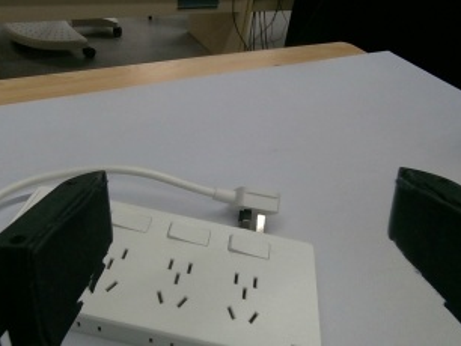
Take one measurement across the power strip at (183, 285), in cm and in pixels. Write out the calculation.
True span ≈ 13.5 cm
Endpoints: (107, 269), (316, 314)
Span in pixels = √((316 − 107)² + (314 − 269)²) = 214 px
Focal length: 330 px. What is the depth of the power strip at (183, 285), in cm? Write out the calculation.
Distance from the camera = focal length × true span ÷ span in pixels = 330 × 13.5 ÷ 214 = 20.8 cm
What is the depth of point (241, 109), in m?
0.41
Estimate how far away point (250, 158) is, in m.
0.35
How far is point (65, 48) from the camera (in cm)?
168.9
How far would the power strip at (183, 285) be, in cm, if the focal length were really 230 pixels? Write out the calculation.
Distance from the camera = focal length × true span ÷ span in pixels = 230 × 13.5 ÷ 214 = 14.5 cm
